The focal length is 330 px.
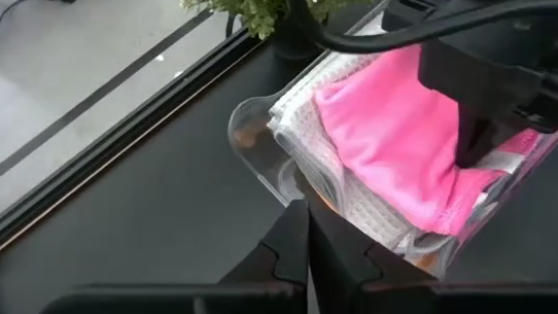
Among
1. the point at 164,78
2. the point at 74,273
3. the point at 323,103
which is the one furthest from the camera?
the point at 164,78

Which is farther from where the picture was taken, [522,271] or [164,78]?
[164,78]

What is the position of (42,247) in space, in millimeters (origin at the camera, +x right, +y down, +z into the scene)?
(-253, 97, 350)

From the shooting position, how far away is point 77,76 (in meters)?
1.669

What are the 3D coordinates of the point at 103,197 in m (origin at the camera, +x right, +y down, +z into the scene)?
(-0.193, 0.044, 0.362)

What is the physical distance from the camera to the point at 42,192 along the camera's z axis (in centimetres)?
36.2

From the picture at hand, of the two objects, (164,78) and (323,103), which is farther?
(164,78)

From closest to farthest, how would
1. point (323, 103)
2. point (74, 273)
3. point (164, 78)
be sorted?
point (323, 103) < point (74, 273) < point (164, 78)

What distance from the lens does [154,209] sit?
1.130 feet

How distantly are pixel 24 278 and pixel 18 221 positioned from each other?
6.2 centimetres

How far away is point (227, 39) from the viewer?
0.403 m

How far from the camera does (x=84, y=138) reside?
4.861ft

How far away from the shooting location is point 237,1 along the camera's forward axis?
0.261 m

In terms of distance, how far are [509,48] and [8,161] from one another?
192.7cm

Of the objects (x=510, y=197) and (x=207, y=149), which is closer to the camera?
(x=510, y=197)

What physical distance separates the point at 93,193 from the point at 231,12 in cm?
25.0

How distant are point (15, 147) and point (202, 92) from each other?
1.621 metres

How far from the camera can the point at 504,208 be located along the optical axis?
28.2cm

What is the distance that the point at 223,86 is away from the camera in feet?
1.294

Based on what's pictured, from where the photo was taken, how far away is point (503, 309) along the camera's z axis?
0.036 metres

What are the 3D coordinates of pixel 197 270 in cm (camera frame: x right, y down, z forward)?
(-7.7, 10.6, 31.0)

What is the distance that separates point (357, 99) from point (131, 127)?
26.0cm

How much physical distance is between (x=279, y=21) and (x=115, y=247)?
0.899 feet
